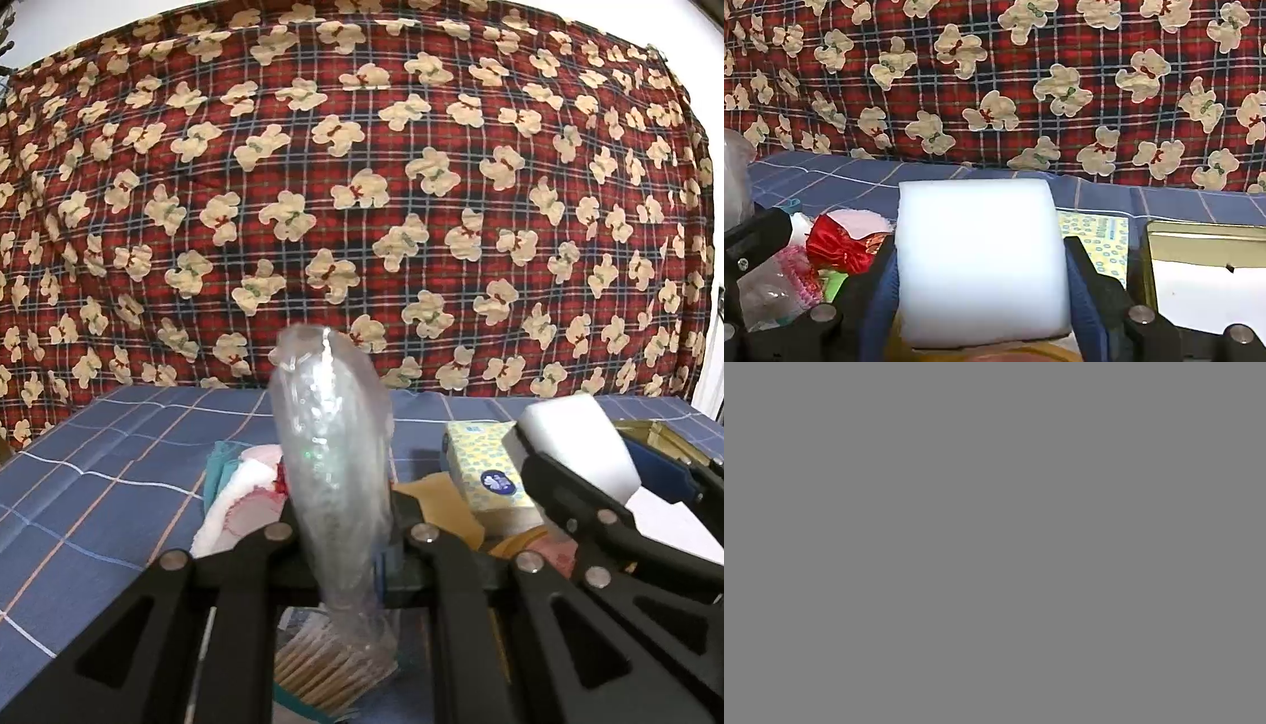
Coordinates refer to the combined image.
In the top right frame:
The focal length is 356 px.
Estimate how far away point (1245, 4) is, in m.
0.35
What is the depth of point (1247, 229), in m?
0.24
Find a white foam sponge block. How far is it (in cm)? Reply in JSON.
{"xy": [979, 263], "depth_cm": 10.4}
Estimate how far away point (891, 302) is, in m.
0.10
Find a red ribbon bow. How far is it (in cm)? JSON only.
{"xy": [840, 246], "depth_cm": 22.7}
